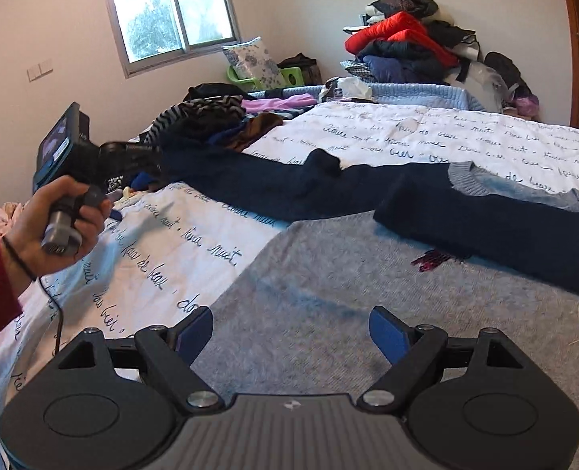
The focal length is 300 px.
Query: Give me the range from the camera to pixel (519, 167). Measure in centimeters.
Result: 31.8 centimeters
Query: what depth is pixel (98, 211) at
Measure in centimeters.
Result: 29.3 centimeters
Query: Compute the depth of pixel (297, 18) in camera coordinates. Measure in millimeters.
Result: 2310 millimeters
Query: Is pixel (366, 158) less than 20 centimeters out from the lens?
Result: no
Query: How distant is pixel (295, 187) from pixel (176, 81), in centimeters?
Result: 210.7 centimeters
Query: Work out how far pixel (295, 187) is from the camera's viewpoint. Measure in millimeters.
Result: 362 millimeters
